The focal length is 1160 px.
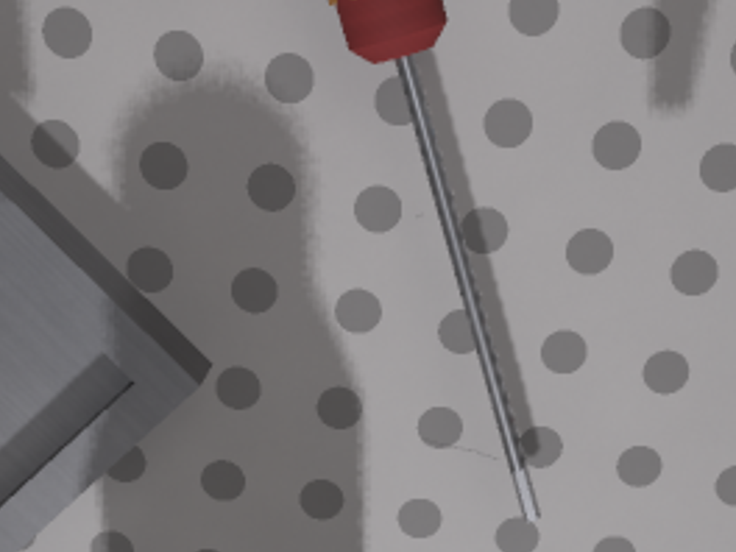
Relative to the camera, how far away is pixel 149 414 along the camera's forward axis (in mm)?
195

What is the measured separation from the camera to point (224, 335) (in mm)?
203

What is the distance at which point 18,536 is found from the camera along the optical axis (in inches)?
7.96

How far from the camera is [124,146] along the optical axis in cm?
19.6

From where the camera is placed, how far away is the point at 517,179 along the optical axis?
0.19 metres

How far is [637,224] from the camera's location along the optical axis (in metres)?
0.19
